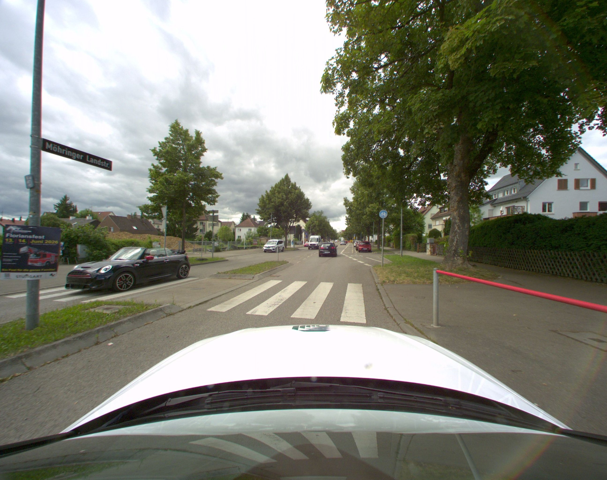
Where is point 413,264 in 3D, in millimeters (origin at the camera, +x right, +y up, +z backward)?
(5484, -1344, -11733)

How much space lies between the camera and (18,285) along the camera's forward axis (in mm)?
8017

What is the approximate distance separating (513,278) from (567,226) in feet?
9.55

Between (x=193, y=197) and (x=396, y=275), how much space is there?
1510 cm

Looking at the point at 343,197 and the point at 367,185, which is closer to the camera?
the point at 367,185

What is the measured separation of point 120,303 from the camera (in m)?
5.05

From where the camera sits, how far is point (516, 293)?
5759 mm

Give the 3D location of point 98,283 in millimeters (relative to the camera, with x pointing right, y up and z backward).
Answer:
(-6383, -1337, -6933)

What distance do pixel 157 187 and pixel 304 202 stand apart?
27144mm

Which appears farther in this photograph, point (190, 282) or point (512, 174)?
point (512, 174)

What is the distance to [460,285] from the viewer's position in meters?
6.99

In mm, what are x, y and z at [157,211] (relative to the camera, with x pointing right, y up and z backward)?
(-9555, 1690, -14491)

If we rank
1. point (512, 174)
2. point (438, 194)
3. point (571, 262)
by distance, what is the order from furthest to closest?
point (438, 194) > point (512, 174) > point (571, 262)

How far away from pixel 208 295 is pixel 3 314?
4.18 metres

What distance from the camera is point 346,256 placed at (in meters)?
22.2

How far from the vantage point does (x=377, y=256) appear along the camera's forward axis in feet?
68.9

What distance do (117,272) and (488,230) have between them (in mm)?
16414

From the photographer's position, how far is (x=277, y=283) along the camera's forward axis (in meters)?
8.23

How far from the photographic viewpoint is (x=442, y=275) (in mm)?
8186

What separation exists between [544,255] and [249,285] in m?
11.1

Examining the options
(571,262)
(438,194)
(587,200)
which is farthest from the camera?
(587,200)

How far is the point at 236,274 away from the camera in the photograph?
31.4 ft

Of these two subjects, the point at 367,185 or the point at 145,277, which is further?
the point at 367,185
